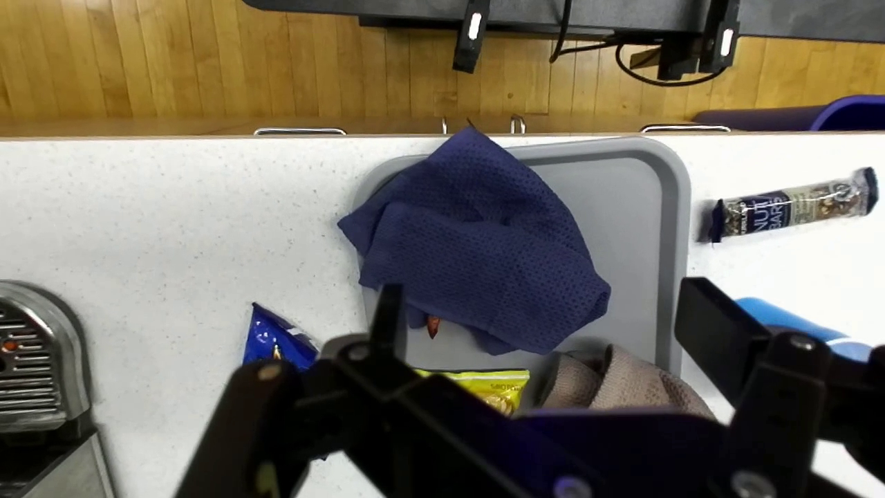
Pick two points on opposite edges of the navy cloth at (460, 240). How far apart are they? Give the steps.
Physical size: about 19.5 cm
Endpoints: (409, 167), (538, 352)
Apparent size = sqrt((538 - 409)^2 + (352 - 167)^2) = 226 px
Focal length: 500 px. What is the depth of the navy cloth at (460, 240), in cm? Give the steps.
Distance from the camera = focal length * physical size / apparent size = 500 * 19.5 / 226 = 43.1 cm
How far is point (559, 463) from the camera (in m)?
0.073
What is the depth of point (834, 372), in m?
0.110
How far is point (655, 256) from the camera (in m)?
0.485
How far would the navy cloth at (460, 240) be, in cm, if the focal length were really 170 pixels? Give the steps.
Distance from the camera = focal length * physical size / apparent size = 170 * 19.5 / 226 = 14.7 cm
